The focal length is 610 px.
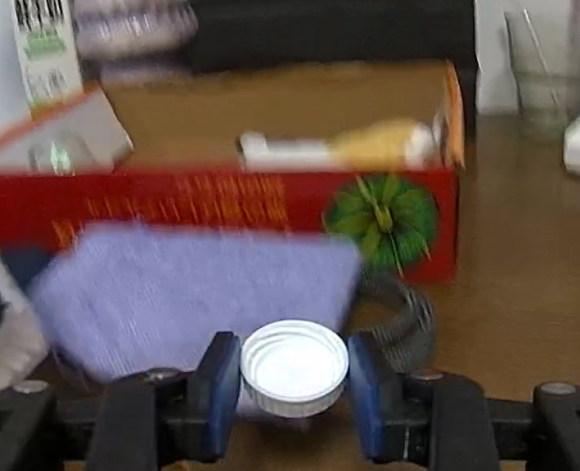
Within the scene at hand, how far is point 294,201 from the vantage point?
0.314m

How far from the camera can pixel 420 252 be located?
313 millimetres

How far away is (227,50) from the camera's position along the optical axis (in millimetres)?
550

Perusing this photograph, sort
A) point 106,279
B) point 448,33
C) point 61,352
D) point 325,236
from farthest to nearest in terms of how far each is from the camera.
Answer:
point 448,33 → point 325,236 → point 106,279 → point 61,352

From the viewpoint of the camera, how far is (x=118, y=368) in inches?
9.83

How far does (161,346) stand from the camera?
0.844 feet

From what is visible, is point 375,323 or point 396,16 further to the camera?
point 396,16

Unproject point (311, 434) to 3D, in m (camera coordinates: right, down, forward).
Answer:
(0.008, 0.080, 0.234)

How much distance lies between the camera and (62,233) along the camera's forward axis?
1.187ft

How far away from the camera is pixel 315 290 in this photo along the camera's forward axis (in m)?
0.264

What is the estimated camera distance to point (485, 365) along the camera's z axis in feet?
0.853

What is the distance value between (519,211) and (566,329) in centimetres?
13.5

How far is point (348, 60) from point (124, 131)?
22.8 centimetres

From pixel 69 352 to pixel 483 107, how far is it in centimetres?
50.8

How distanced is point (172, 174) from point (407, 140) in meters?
0.138

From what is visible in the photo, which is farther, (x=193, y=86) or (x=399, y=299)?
(x=193, y=86)

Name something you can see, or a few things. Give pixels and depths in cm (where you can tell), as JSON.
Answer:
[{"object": "red box", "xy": [227, 199], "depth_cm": 32.1}, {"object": "white bottle cap", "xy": [293, 370]}]

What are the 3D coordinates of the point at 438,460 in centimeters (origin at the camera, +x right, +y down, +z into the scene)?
(1.8, 2.8, 7.1)
